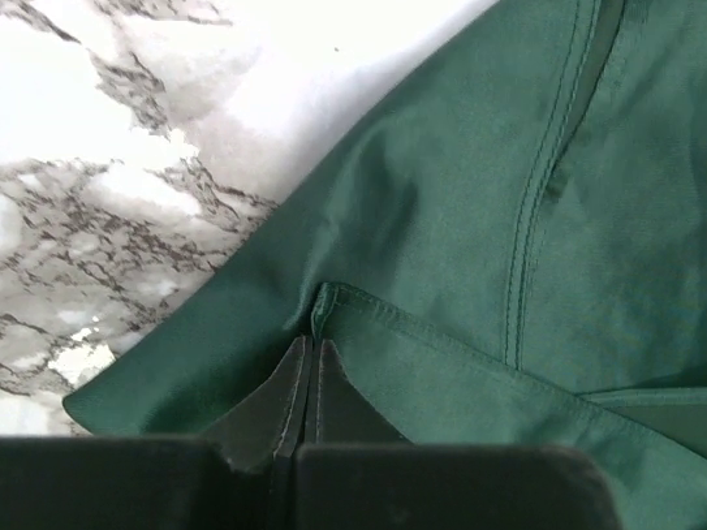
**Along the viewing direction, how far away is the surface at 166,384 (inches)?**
5.9 in.

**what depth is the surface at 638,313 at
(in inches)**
8.1 in.

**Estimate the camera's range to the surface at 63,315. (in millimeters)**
161 mm.

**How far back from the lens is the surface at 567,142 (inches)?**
7.0 in.

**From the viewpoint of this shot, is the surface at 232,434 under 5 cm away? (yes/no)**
No.

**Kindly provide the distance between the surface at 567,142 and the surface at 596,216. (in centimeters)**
3.2 cm.

